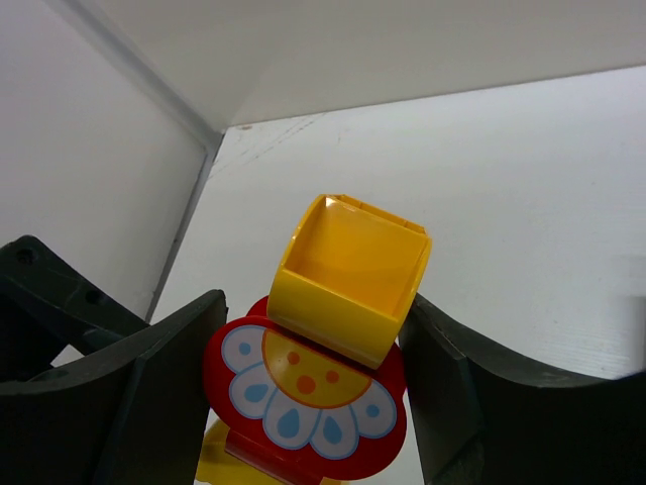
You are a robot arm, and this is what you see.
[request] Give the depth of the surface at column 346, row 144 relative to the camera.
[reply] About 65.5 cm
[request] Let me know the depth of the surface at column 234, row 233.
[reply] About 69.6 cm
[request] Can you tell how far the surface at column 466, row 254 is from the camera?
[reply] About 48.3 cm
[request] Which is the more faraway one, the surface at column 380, row 116 or the surface at column 306, row 25?
[reply] The surface at column 380, row 116
[request] Could you estimate how far the surface at column 118, row 289 is from the camera?
[reply] About 74.9 cm
[request] Need depth of the surface at column 238, row 298 from the camera.
[reply] About 63.1 cm
[request] Estimate how far the surface at column 466, row 254 lies from the surface at column 346, row 144 in the physical scene.
[reply] About 28.1 cm
